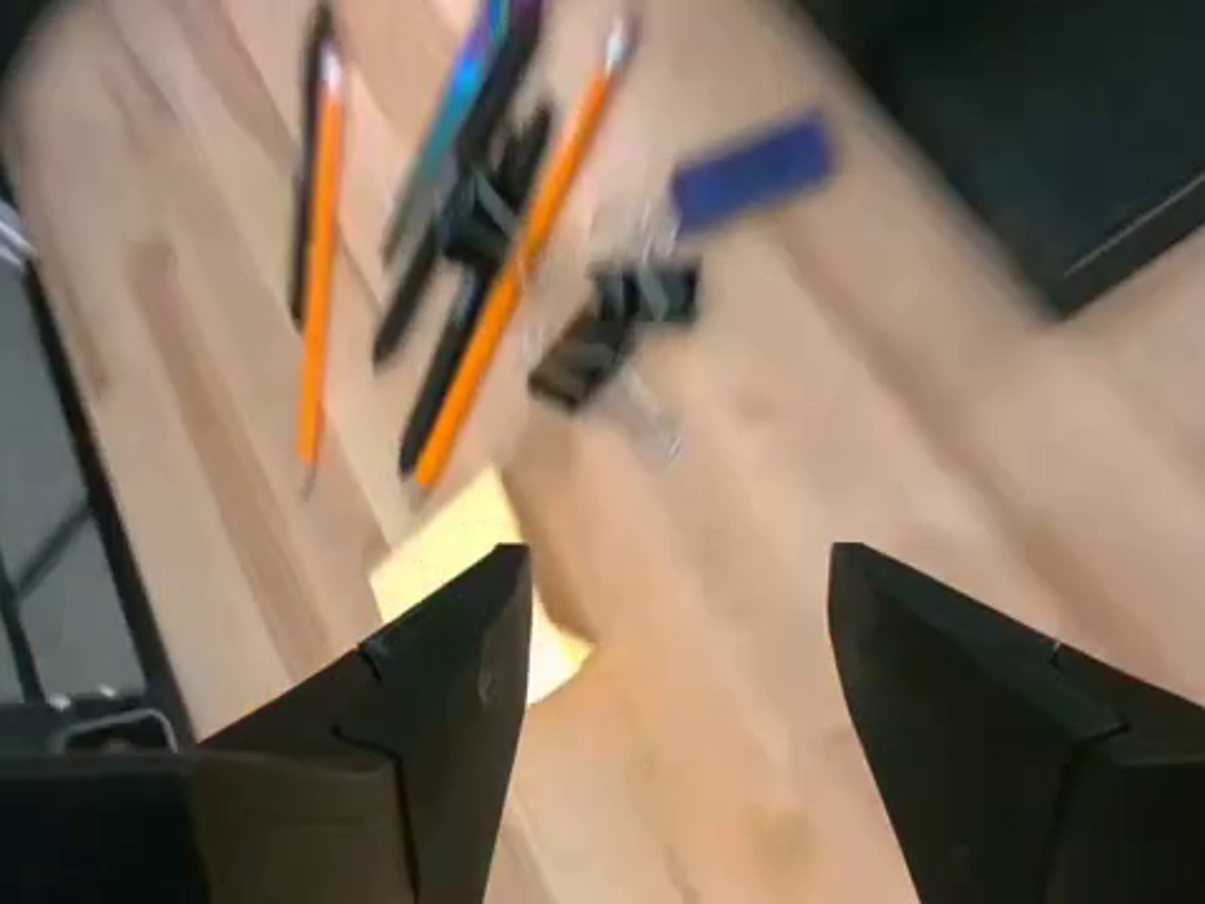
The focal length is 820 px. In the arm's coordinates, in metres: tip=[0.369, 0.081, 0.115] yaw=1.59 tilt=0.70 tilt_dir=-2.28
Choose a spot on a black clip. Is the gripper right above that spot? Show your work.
Black clip: at (611, 330)
Where the gripper would land: (912, 557)
Gap right in the image ≈ -0.091 m
Gap up in the image ≈ 0.070 m
Image right, in the arm's axes = (cos(yaw), sin(yaw)) = (cos(1.59), sin(1.59)) = (-0.019, 1.000)
Image up, in the arm's axes = (-sin(yaw), cos(yaw)) = (-1.000, -0.019)
Move = gap right * image right + gap up * image up = -0.091 * (-0.019, 1.000) + 0.070 * (-1.000, -0.019) = (-0.068, -0.092) m
Goal = tip + move = (0.369, 0.081) + (-0.068, -0.092) = (0.301, -0.011) m
Distance to move = sqrt((-0.068)^2 + (-0.092)^2) = 0.114 m
Lined up (within 0.02 m)? 0.114 >= 0.02, so no
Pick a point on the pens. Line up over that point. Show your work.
Pens: at (405, 300)
Where the gripper would land: (912, 557)
Gap right in the image ≈ -0.180 m
Gap up in the image ≈ 0.090 m
Image right, in the arm's axes = (cos(yaw), sin(yaw)) = (cos(1.59), sin(1.59)) = (-0.019, 1.000)
Image up, in the arm's axes = (-sin(yaw), cos(yaw)) = (-1.000, -0.019)
Move = gap right * image right + gap up * image up = -0.180 * (-0.019, 1.000) + 0.090 * (-1.000, -0.019) = (-0.087, -0.182) m
Goal = tip + move = (0.369, 0.081) + (-0.087, -0.182) = (0.282, -0.101) m
Distance to move = sqrt((-0.087)^2 + (-0.182)^2) = 0.202 m
Already lined up (within 0.02 m)? 0.202 >= 0.02, so no
